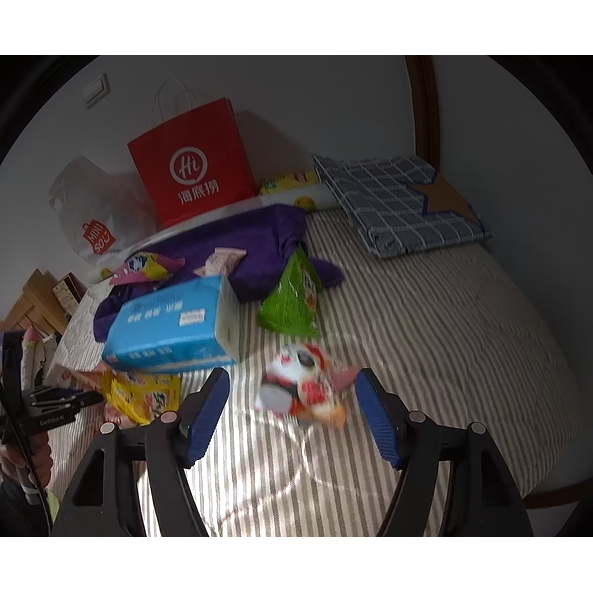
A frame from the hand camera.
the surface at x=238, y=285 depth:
0.256 m
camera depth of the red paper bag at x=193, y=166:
0.361 m
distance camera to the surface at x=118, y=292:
0.334 m
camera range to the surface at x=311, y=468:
0.145 m
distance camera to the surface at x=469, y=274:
0.243 m
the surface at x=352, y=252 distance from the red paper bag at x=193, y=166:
0.355 m
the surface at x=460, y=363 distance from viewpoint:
0.171 m
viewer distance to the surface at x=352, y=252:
0.312 m
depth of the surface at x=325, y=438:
0.159 m
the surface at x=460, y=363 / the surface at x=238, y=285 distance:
0.251 m
